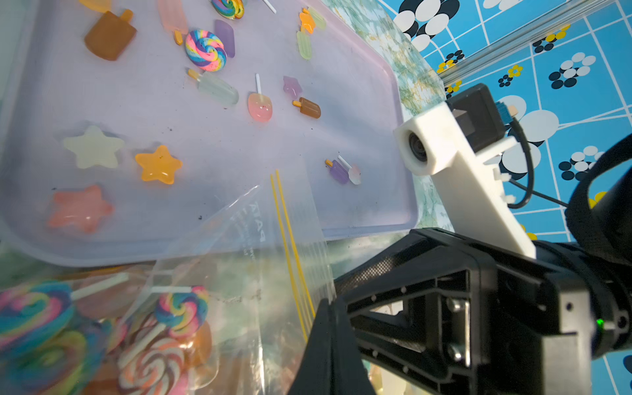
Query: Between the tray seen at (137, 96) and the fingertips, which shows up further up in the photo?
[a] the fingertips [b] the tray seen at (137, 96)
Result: [b] the tray seen at (137, 96)
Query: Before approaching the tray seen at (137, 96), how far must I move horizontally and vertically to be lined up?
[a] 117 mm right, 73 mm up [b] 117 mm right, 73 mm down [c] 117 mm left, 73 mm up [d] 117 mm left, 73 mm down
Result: [c] 117 mm left, 73 mm up
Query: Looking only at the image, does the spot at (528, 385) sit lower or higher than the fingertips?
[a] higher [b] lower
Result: [b] lower
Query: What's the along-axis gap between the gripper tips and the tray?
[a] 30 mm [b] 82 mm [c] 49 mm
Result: [b] 82 mm
